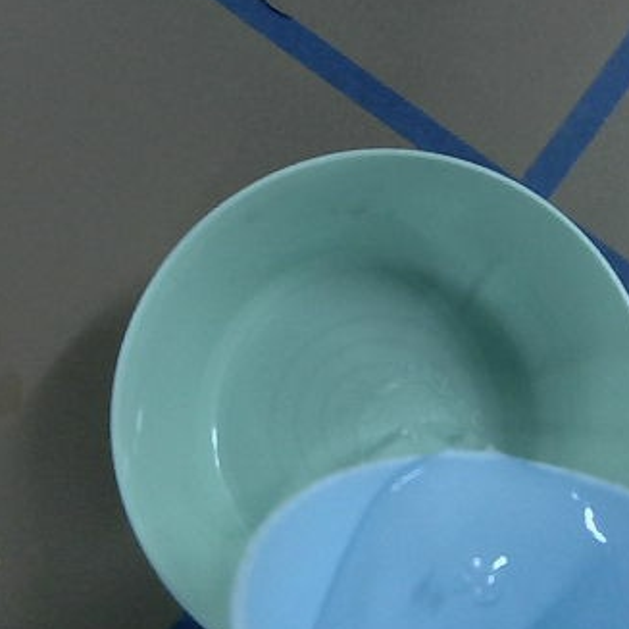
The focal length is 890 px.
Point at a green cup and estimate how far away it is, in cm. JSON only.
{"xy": [377, 304], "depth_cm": 24.0}
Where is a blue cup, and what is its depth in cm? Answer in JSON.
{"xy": [518, 608], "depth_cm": 15.5}
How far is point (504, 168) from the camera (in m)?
0.258
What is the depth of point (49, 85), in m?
0.254
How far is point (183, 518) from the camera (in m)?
0.207
